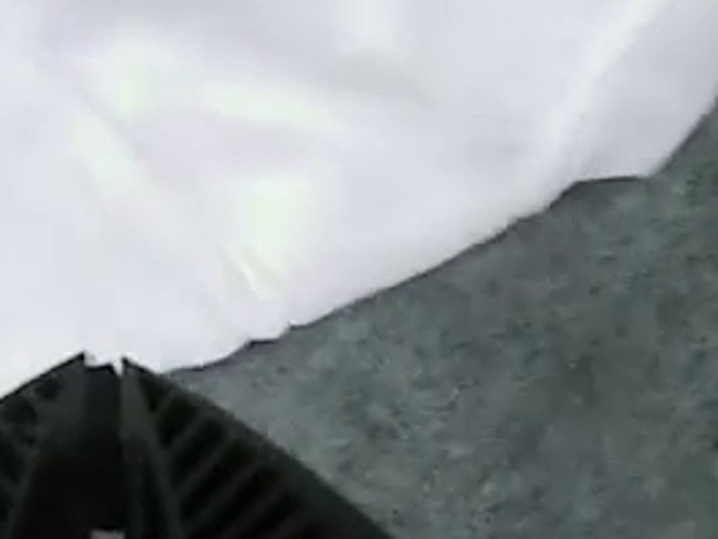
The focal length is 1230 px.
From where this photo was taken, how far away is the surface at [14, 12]?
A: 11.8 cm
B: 21.0 cm
B
Taking the surface at [226, 437] as the reference, how far behind it is the surface at [117, 342] in depth?
A: 12.2 cm
B: 6.0 cm
C: 24.6 cm
A
Depth-wise, which is further back, the surface at [258, 461] or the surface at [350, 188]?
A: the surface at [258, 461]
B: the surface at [350, 188]
B
Quick check: how far is the surface at [117, 342] from the surface at [258, 461]?
A: 23.8 cm
B: 13.2 cm
C: 7.3 cm
D: 4.0 cm
B
camera to the surface at [567, 96] distance pls
A: 24.1 cm
B: 13.0 cm
A
what is distance of the surface at [228, 17] to the camera
A: 22.0 cm
B: 48.0 cm
A
distance the surface at [228, 17] and the surface at [567, 96]
A: 15.5 cm
B: 10.1 cm
C: 6.6 cm
D: 23.7 cm
C
